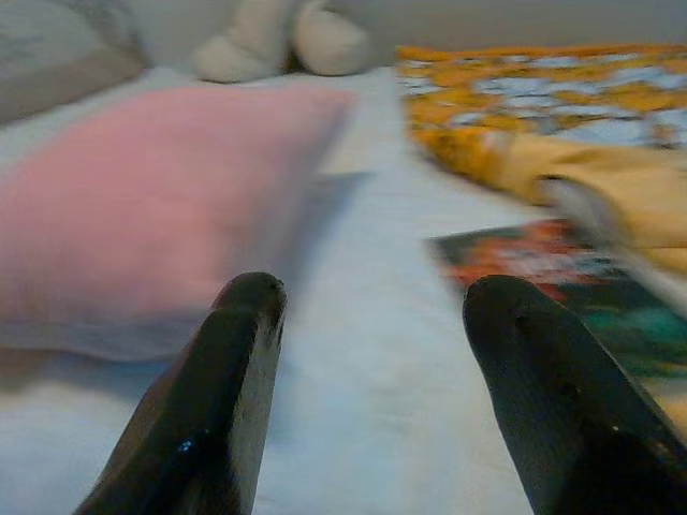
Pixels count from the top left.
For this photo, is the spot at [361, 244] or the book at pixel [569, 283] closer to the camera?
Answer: book at pixel [569, 283]
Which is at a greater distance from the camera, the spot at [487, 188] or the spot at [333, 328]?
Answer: spot at [487, 188]
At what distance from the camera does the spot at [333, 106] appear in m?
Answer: 0.461
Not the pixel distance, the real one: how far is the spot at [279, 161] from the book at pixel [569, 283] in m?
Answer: 0.250
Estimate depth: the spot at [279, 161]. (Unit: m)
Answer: 0.362
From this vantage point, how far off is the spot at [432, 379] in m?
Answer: 0.289
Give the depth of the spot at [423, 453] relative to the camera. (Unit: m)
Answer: 0.258
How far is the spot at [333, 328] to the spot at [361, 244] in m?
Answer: 0.121
